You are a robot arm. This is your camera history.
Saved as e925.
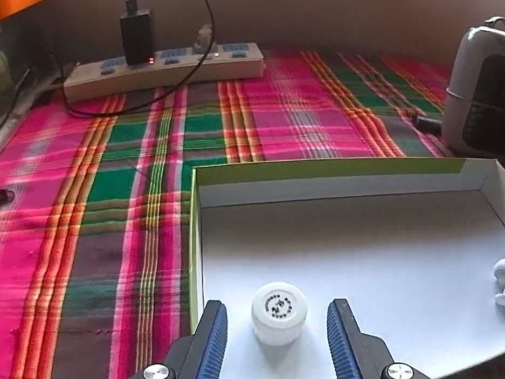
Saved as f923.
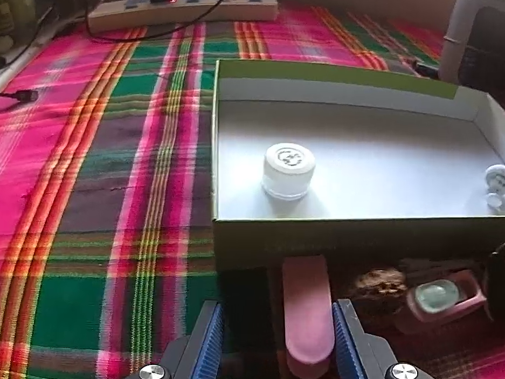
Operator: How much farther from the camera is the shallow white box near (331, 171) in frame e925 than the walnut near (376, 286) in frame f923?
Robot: 0.09 metres.
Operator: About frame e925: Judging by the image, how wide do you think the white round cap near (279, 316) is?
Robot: About 0.03 metres.
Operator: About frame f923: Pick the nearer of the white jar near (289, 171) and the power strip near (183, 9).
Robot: The white jar.
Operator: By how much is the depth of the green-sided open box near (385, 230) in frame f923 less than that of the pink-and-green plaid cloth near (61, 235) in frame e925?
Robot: 0.06 metres.
